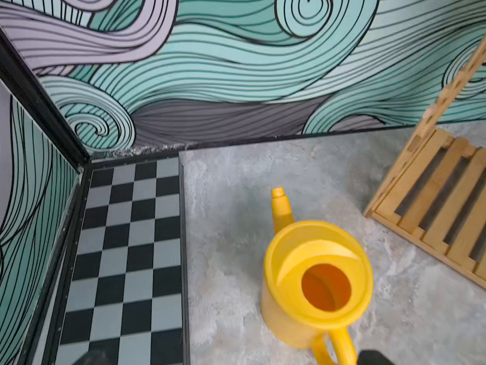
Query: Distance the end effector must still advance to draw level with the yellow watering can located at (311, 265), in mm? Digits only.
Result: 127
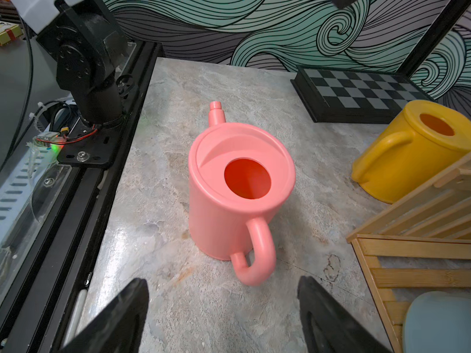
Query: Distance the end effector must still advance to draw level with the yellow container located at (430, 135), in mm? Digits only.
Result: 172
